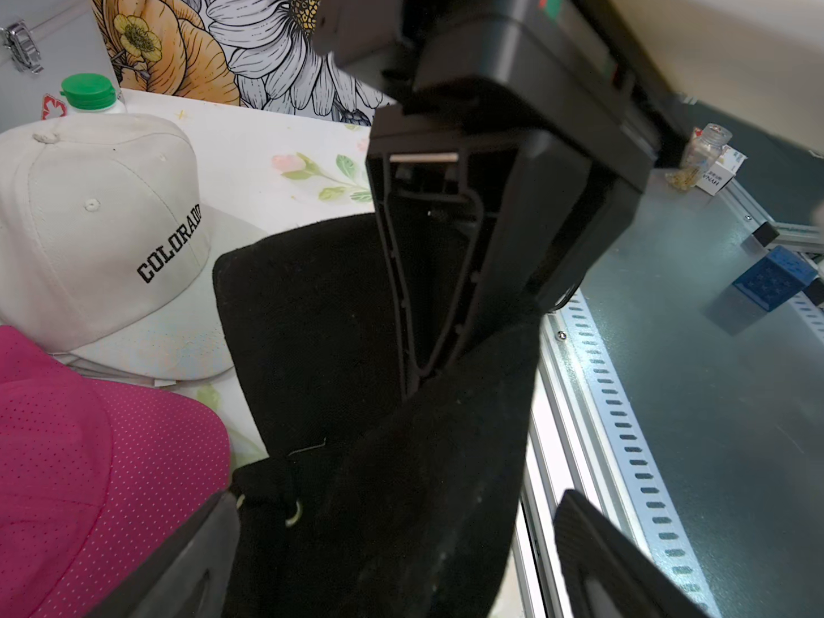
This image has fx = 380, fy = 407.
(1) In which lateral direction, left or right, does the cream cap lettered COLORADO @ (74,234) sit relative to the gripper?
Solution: left
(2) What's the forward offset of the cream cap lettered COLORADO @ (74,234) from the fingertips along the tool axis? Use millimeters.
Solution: 182mm
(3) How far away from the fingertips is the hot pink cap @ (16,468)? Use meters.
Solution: 0.23m
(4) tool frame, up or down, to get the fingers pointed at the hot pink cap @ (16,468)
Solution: down
